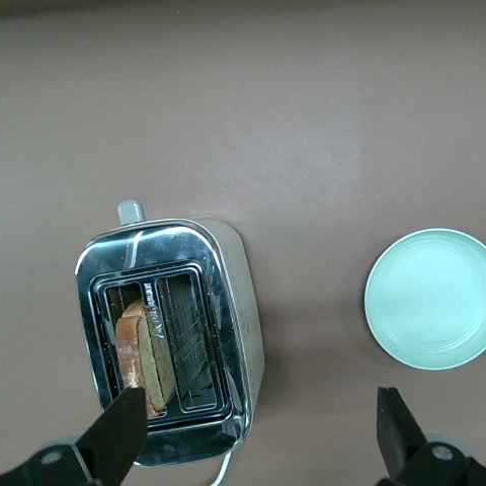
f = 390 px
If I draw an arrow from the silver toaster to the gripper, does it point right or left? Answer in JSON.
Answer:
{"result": "right"}
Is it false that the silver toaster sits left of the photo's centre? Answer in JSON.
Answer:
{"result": "no"}
